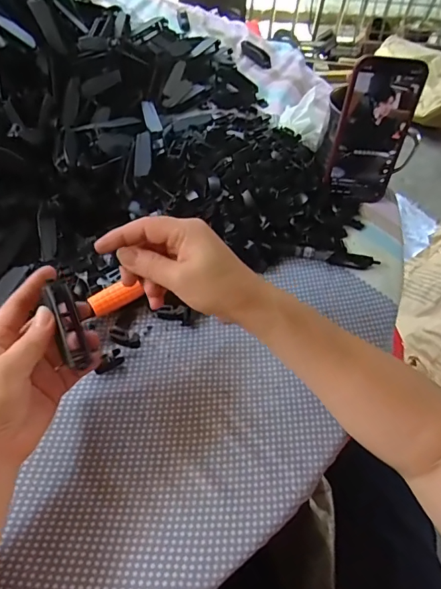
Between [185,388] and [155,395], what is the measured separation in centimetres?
2.6

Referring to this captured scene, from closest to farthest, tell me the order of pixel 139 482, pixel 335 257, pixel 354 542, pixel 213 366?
pixel 139 482, pixel 213 366, pixel 335 257, pixel 354 542

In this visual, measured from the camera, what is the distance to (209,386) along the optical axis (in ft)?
1.25

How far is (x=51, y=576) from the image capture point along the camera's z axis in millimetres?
295

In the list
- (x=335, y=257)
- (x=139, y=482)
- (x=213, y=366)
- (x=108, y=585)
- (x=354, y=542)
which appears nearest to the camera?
(x=108, y=585)

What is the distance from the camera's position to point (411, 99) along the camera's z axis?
18.68 inches

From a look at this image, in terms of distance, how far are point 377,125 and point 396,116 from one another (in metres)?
0.02

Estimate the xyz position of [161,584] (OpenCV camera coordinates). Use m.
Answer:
(-0.040, 0.196, 0.298)

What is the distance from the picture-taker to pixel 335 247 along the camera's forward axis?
0.49m

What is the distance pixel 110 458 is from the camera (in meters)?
0.34

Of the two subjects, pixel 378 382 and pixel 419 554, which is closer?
pixel 378 382

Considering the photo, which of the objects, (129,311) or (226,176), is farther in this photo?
(226,176)

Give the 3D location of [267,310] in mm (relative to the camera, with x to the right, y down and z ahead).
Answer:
(34, 11, 318)

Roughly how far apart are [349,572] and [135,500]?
0.36 metres

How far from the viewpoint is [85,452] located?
0.34 metres

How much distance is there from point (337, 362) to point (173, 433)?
0.14 metres

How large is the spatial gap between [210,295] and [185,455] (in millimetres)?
133

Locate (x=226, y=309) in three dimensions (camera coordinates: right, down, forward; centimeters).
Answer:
(0.5, 1.1, 31.8)

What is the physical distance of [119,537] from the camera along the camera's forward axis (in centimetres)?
31.2

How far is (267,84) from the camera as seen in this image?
2.347ft

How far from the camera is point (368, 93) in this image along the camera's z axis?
471 millimetres

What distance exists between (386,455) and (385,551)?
252mm

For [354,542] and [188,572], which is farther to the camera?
[354,542]
